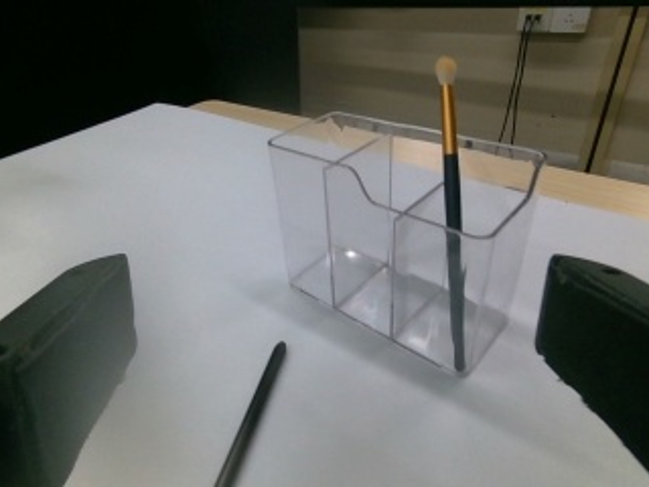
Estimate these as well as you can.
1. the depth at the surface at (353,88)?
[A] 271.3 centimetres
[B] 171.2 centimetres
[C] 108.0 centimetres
B
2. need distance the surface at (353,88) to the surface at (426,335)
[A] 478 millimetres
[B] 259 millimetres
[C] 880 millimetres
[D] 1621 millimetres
D
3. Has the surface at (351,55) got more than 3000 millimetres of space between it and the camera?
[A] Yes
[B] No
B
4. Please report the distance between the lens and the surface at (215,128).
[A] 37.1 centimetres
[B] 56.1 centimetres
B
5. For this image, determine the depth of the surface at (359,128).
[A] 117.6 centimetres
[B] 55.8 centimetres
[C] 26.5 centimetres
C
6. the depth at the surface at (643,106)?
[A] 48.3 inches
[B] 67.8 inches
A
